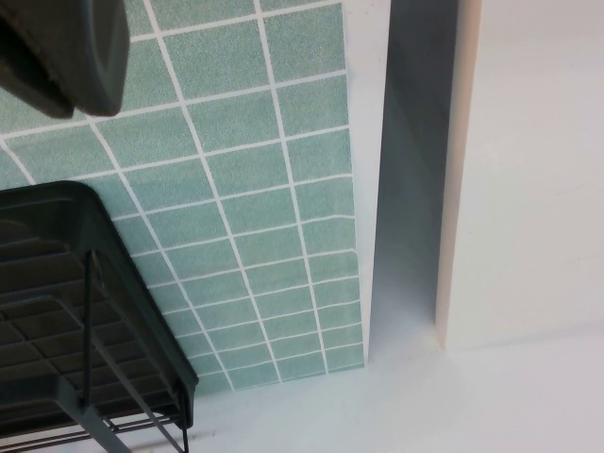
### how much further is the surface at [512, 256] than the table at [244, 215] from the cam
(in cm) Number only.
10.6

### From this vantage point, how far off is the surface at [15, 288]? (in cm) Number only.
39.3

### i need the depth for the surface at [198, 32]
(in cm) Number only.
28.2

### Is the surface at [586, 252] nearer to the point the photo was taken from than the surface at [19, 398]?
no

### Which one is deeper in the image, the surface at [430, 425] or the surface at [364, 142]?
surface at [430, 425]

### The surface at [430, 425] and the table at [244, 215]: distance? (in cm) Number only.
32.3

